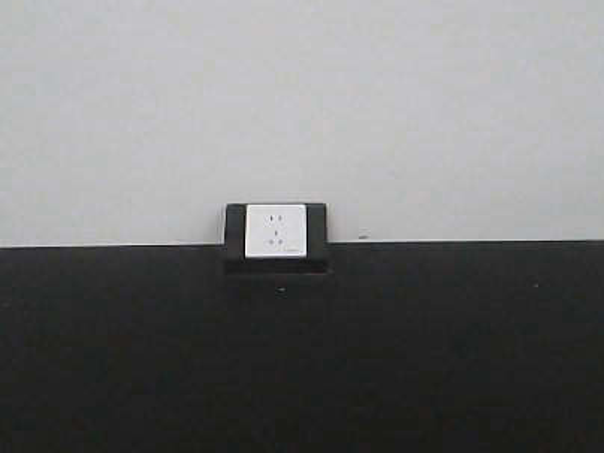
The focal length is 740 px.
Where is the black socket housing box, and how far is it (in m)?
(280, 238), 1.037 m
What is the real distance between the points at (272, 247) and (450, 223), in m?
0.28
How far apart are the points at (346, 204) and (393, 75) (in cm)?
20.3
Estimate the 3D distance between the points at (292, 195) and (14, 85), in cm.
41.2
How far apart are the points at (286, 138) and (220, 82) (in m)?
0.12
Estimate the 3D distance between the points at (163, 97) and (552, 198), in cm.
58.2
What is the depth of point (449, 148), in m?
1.05
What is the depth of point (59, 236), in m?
1.10
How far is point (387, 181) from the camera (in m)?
1.08
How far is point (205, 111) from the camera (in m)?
1.02
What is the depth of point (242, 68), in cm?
99.7
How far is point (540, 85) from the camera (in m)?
1.02
